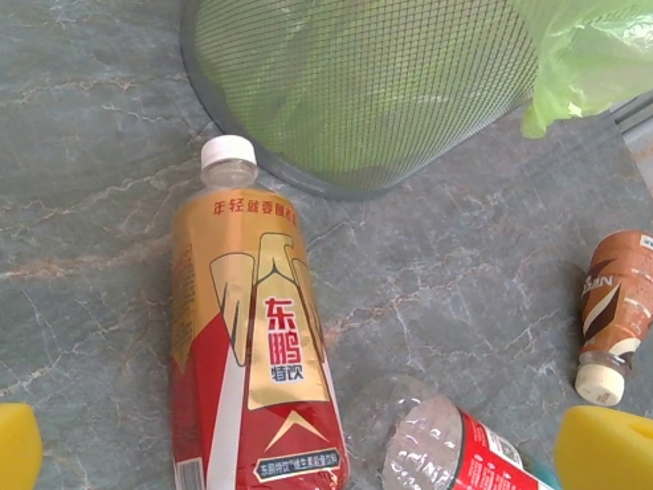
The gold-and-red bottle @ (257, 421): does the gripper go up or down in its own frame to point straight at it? The gripper should go down.
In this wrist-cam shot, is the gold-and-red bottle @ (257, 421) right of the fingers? no
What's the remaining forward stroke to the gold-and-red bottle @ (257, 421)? I'd say 0.083 metres.
